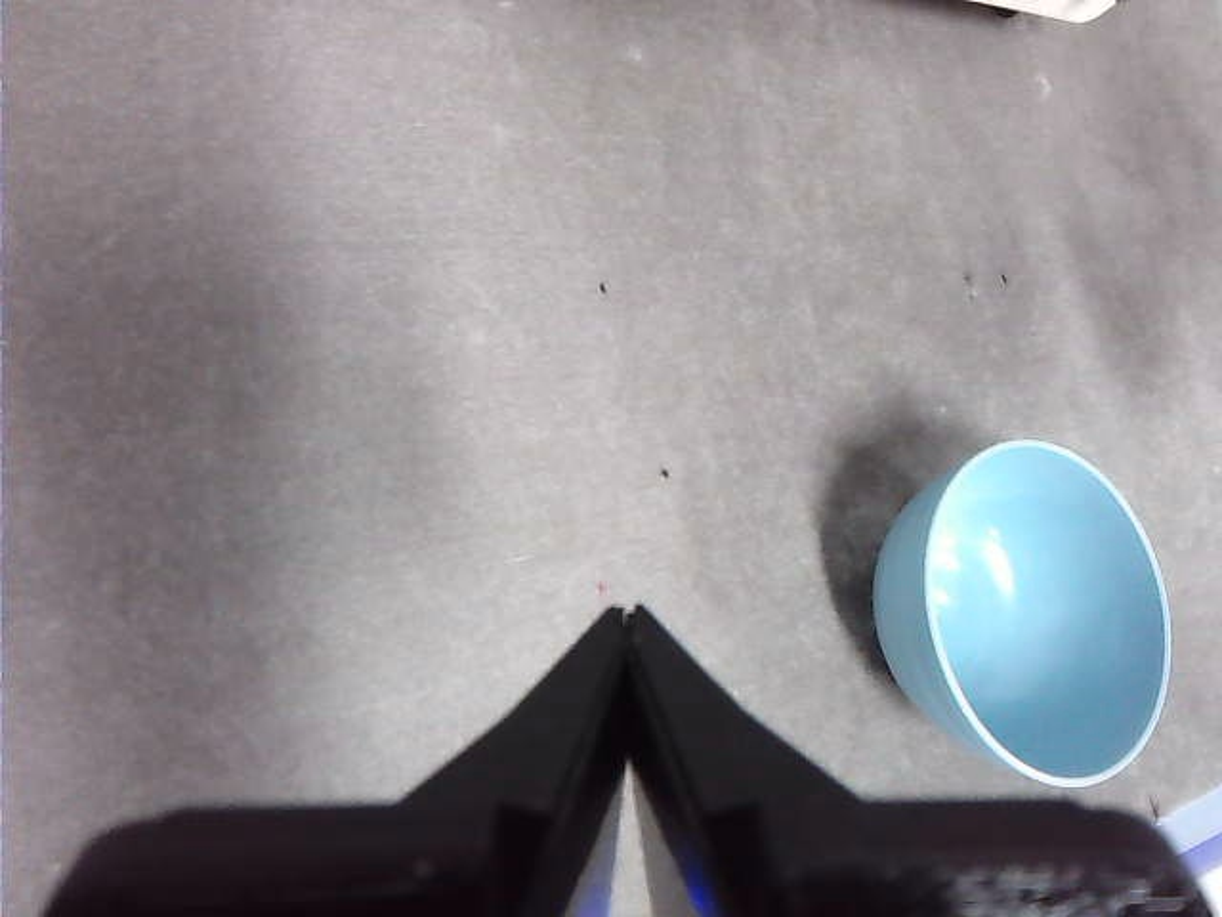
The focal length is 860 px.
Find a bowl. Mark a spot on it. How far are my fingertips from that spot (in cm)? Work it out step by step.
Where the fingertips would meet: pixel (632, 668), depth ≈ 12.3 cm
Bowl: pixel (1032, 612), depth ≈ 36.7 cm
Ahead = object depth - fingertip depth = 36.7 - 12.3 = 24.4 cm
Right of the fingertips ≈ 17.0 cm
Down from the fingertips ≈ 3.5 cm
Straight-line distance = √(ahead² + right² + down²) = √(24.4² + 17.0² + 3.5²) = 29.9 cm
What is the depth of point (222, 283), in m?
0.267
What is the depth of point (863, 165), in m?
0.398
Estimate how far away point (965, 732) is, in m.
0.302
